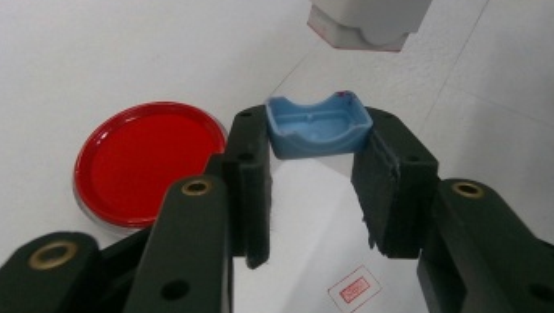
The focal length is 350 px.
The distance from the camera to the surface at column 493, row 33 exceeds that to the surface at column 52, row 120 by 2.1 inches.
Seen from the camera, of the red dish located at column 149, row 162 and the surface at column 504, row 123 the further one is the surface at column 504, row 123.
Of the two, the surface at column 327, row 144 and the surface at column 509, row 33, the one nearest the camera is the surface at column 327, row 144.
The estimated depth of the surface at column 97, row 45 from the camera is 10.1 inches.
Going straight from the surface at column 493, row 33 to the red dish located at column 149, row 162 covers 10.5 inches.
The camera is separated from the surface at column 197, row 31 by 10.5 inches.
